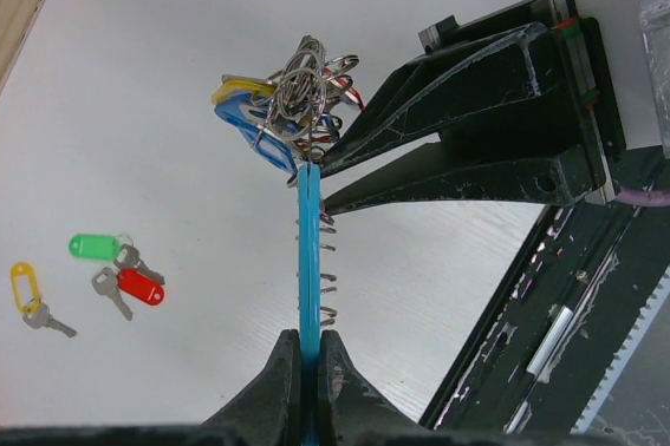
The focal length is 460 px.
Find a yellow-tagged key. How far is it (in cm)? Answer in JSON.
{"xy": [23, 269], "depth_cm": 43.2}
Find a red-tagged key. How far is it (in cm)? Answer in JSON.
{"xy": [134, 283], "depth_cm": 42.9}
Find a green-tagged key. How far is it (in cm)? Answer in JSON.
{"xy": [89, 246], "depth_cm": 42.5}
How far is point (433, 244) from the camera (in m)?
0.427
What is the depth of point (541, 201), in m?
0.175
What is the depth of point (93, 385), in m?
0.439
